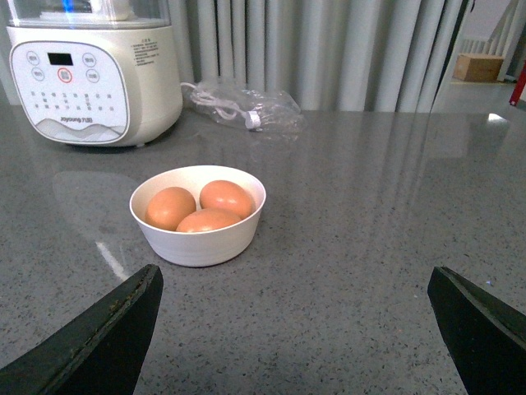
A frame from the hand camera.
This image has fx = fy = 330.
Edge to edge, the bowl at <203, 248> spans 10.5 centimetres.
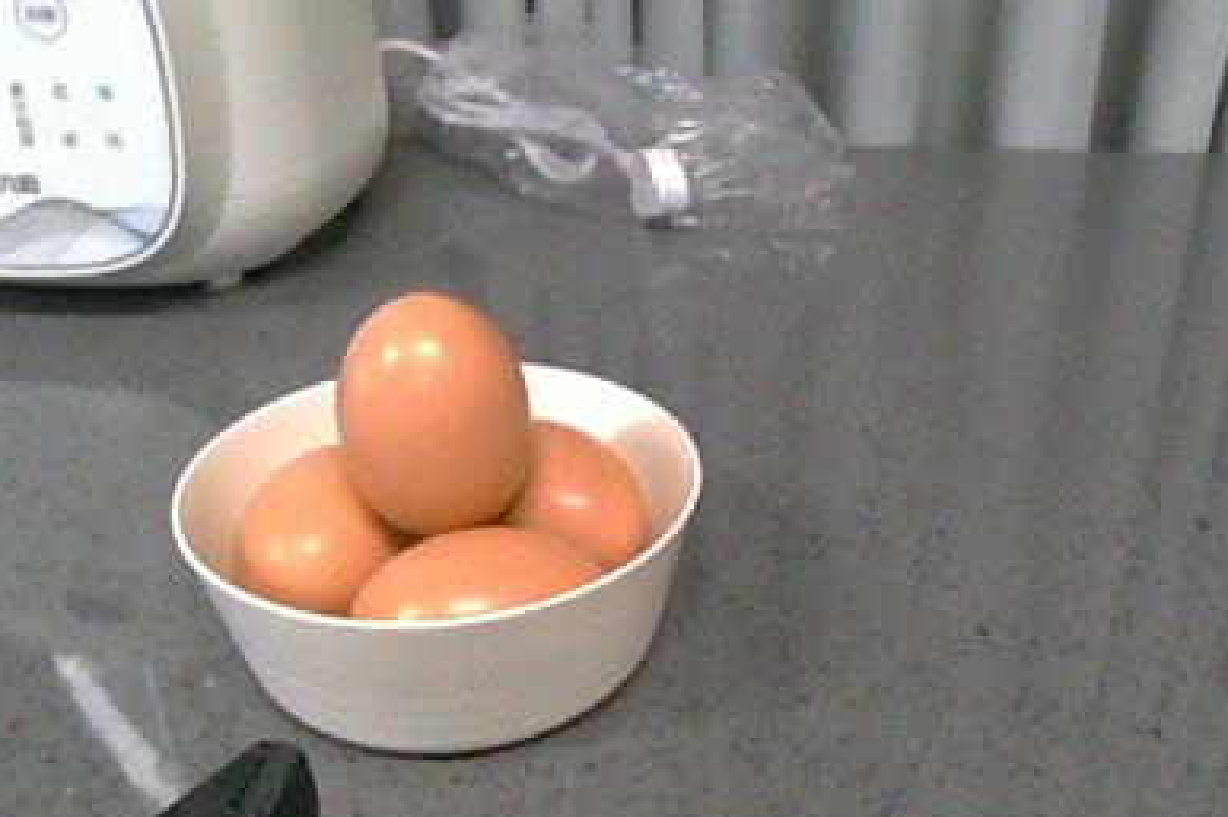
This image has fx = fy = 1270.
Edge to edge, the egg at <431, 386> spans 4.1 centimetres.
